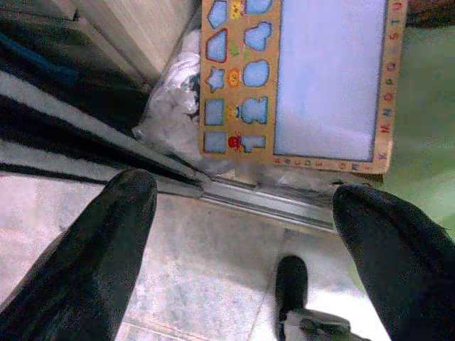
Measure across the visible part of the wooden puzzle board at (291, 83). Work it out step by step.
Physical size ≈ 16.7 cm
Opposite edges: (200, 80), (396, 88)
Size in pixels = √((396 − 200)² + (88 − 80)²) = 196 px
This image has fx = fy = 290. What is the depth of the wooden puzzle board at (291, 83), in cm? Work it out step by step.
Depth = focal length × physical size / size in pixels = 290 × 16.7 / 196 = 24.7 cm
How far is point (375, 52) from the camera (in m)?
0.208
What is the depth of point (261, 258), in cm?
61.9
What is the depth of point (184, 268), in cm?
63.9
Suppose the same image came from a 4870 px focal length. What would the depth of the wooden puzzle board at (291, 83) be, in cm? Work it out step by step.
Depth = focal length × physical size / size in pixels = 4870 × 16.7 / 196 = 414.9 cm
